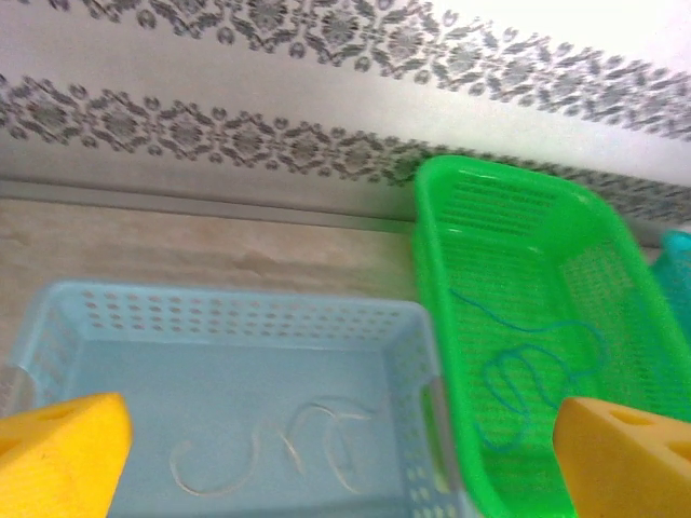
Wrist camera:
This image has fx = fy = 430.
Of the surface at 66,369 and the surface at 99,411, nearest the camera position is the surface at 99,411.
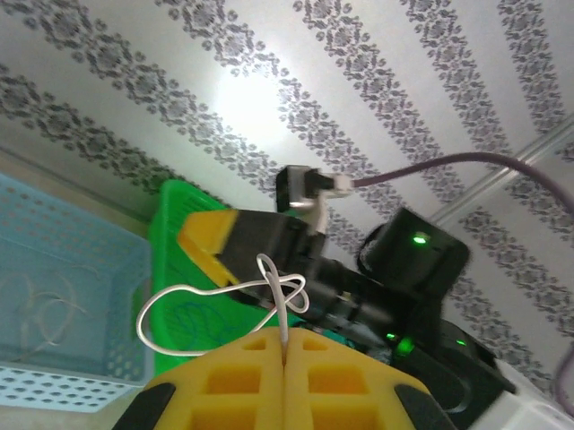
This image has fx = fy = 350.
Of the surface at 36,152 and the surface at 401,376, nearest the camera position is the surface at 401,376.
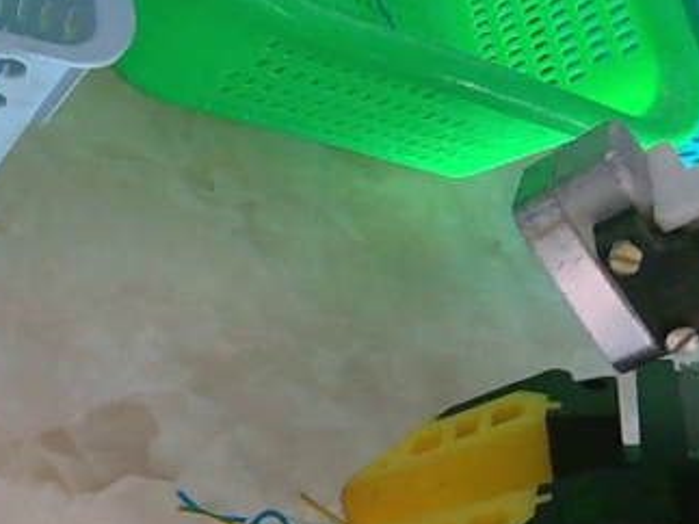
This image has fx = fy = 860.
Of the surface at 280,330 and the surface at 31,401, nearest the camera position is the surface at 31,401.
